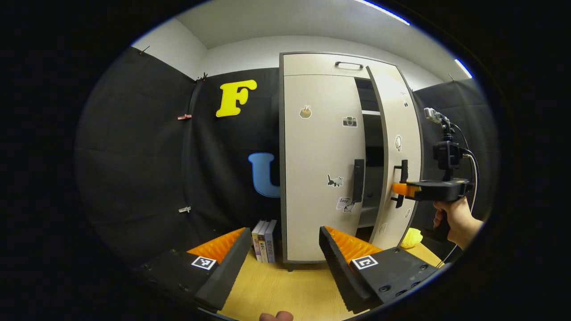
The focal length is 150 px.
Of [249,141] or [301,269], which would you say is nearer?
[301,269]

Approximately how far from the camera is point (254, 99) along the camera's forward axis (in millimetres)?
845

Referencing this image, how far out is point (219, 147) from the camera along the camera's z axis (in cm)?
86.6

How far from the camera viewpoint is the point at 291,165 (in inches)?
17.31

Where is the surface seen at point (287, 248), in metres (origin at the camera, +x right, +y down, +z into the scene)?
(0.012, 0.384, 0.469)

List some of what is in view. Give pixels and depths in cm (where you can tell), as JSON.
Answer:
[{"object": "shoe cabinet", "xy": [321, 156], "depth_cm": 42.5}, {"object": "light wooden floor", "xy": [276, 290]}]

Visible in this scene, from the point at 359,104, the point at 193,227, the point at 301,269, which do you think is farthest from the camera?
the point at 193,227

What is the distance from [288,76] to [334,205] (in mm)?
534

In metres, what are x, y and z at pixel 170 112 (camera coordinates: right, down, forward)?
(-0.725, -0.362, 0.635)

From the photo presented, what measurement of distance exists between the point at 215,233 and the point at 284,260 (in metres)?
0.71

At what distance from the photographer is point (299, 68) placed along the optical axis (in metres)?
0.42

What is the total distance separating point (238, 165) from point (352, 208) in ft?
2.34

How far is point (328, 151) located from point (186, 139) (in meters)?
0.91

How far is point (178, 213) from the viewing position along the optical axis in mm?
705

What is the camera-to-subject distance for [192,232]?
79.7 centimetres

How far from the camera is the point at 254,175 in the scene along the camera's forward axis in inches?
34.61

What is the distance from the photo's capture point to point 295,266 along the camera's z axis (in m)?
0.54

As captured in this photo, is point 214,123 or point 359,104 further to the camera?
point 214,123
